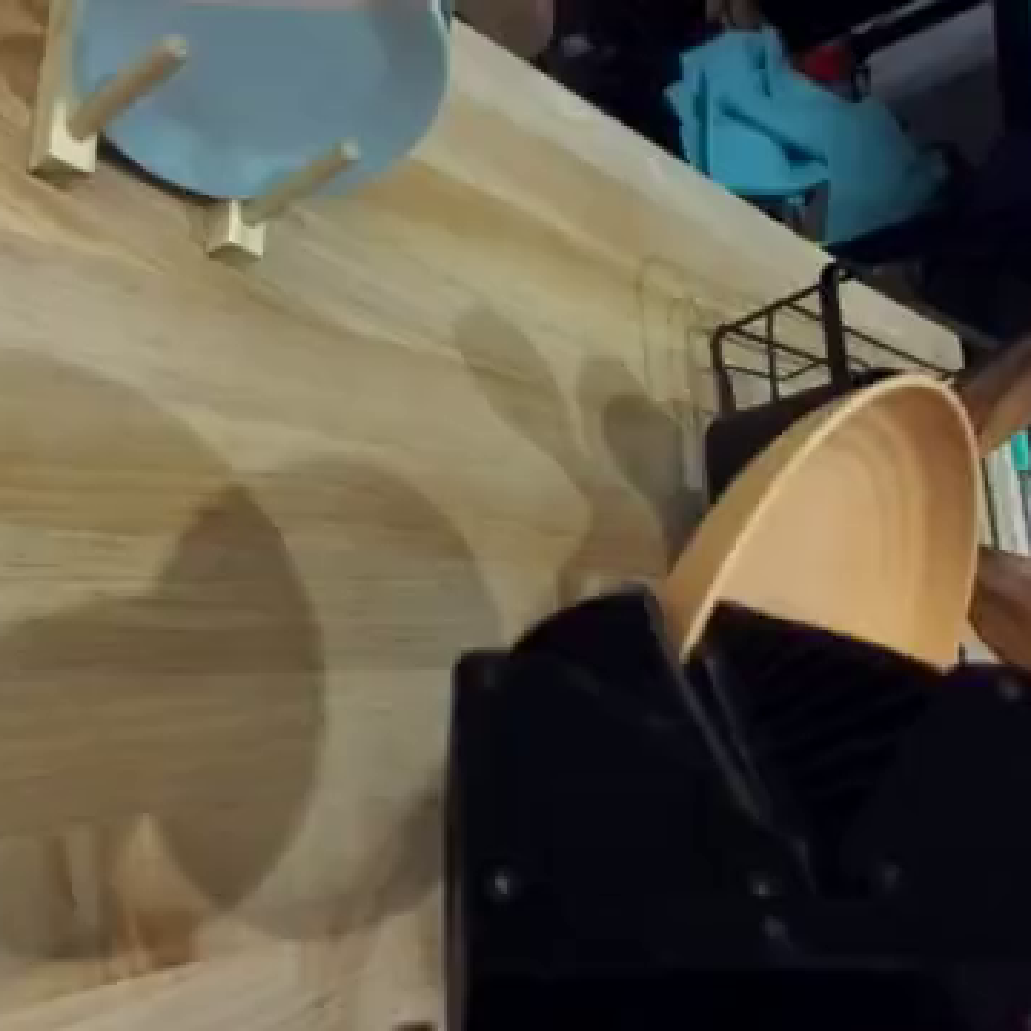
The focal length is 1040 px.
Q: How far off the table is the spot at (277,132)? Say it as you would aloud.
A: Five centimetres
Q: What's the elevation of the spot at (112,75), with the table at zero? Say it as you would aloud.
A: Four centimetres
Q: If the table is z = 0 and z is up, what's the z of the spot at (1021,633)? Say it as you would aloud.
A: Eighteen centimetres
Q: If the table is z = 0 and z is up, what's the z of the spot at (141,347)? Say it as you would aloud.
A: Zero centimetres
